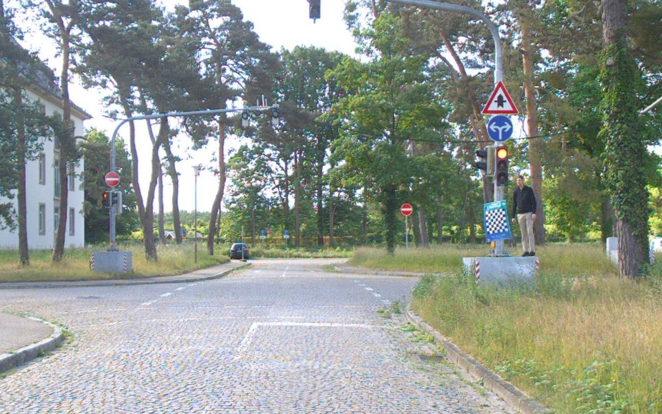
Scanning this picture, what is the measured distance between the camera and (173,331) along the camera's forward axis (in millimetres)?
15407

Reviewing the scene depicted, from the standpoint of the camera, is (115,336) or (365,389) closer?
(365,389)

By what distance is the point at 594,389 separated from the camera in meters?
7.62

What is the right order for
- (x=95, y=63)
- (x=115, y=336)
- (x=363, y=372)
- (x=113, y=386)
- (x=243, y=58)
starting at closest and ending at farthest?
(x=113, y=386) < (x=363, y=372) < (x=115, y=336) < (x=95, y=63) < (x=243, y=58)

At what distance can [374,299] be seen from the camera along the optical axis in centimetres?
2318

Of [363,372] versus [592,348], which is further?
[363,372]

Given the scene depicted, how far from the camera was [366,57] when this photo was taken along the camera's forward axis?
5131 cm

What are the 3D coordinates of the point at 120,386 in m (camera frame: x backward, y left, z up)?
(-9.39, 2.29, -1.86)

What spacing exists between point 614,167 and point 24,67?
2303 cm

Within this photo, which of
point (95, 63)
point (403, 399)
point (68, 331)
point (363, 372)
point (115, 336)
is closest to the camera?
point (403, 399)

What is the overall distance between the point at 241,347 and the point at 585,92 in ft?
124

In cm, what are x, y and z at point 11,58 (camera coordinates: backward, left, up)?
(-3528, 1294, 574)

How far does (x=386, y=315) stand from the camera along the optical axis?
18523 mm

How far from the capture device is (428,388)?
9.49m

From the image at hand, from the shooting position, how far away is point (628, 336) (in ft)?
27.1

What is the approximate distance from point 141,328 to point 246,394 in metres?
7.83

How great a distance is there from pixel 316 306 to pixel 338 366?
394 inches

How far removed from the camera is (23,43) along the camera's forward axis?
3468 centimetres

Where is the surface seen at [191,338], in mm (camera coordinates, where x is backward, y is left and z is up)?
(-13908, 2248, -2016)

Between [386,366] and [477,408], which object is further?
[386,366]

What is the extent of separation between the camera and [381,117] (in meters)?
50.8

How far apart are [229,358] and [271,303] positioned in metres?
10.3

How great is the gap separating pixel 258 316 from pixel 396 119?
33.4 metres
